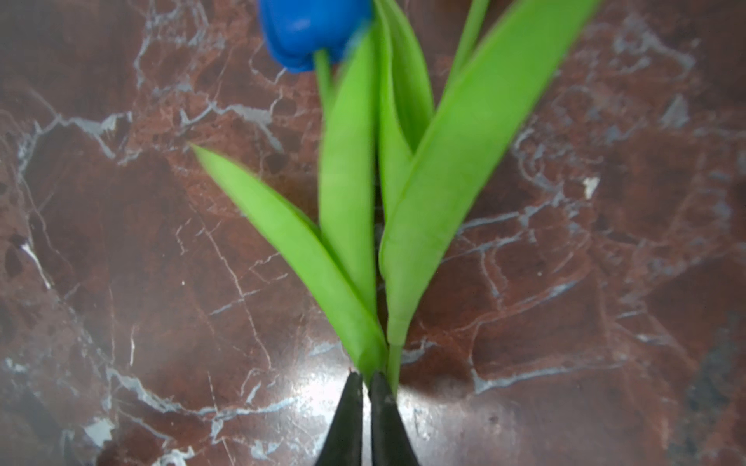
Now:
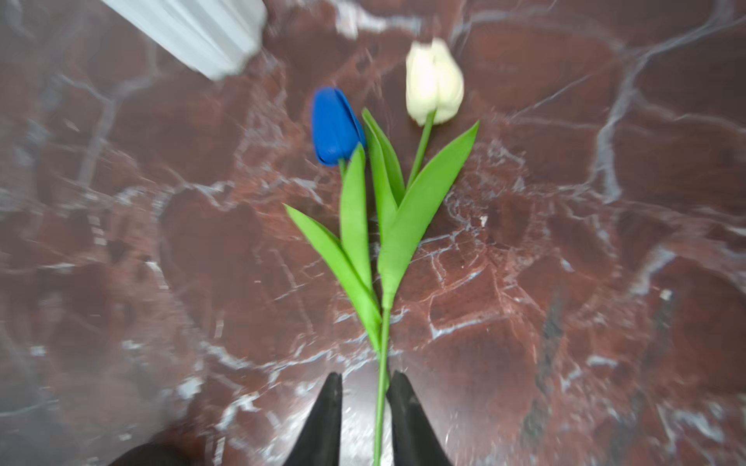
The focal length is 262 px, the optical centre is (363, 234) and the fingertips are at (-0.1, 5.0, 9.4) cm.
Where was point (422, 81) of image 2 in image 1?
out of view
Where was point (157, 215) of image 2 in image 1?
[22, 171]
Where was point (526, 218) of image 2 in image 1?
[682, 182]
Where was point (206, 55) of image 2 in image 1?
out of view
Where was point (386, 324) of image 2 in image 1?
[394, 368]
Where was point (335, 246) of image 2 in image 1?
[306, 229]
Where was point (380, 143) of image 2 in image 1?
[389, 21]
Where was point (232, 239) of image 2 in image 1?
[138, 212]
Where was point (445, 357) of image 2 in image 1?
[494, 424]
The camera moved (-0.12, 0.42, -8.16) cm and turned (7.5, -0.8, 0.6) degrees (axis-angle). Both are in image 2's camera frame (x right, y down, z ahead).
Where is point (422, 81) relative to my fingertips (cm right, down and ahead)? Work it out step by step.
Match in image 1: out of view, so can't triangulate
Depth ≈ 15.5 cm
Right of the camera ≈ 3.5 cm
Down from the camera ≈ -8.5 cm
Offset = (right, down, depth) - fingertips = (3.5, -8.5, 15.5) - (-0.1, 5.0, 9.4) = (3.6, -13.5, 6.1) cm
Between the fingers? no
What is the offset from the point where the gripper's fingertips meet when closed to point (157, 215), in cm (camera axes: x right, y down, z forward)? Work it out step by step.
Match in image 1: (22, 171)
Lens distortion: small
With the camera's turn undone = (22, 171) rotated by (-7.5, 0.8, -0.6) degrees = (38, 211)
Shift in x = 38 - 157 = -119 px
Pixels from centre = 38 - 363 = -325 px
Depth = (focal length · move right - pixels from centre · move ahead) / shift = (262 · (-0.12) - (-325) · (-8.16)) / (-119) = (-31.44 - 2652) / (-119) = -2683.44 / (-119) = 22.5 cm
Right of the camera = (x - centre x) · depth / focal length = (157 - 363) · 22.5 / 262 = -17.7 cm
Down from the camera = (y - centre y) · depth / focal length = (215 - 234) · 22.5 / 262 = -1.6 cm
Offset = (right, down, depth) - fingertips = (-17.7, -1.6, 22.5) - (-0.1, 5.0, 9.4) = (-17.6, -6.6, 13.1) cm
Between the fingers? no
